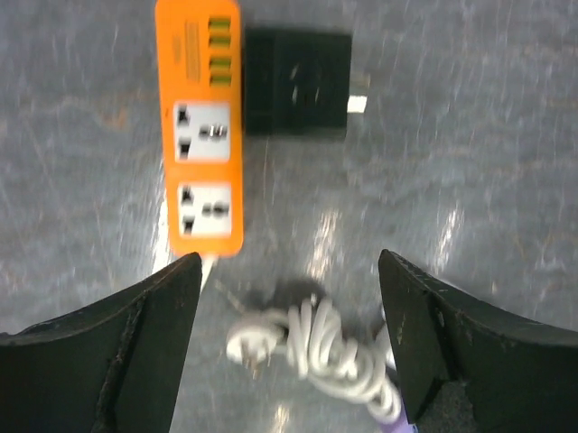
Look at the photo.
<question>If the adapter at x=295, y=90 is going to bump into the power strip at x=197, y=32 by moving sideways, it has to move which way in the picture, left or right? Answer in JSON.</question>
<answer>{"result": "left"}</answer>
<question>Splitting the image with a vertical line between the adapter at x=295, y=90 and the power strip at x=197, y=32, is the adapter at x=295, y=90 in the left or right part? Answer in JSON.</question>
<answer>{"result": "right"}</answer>
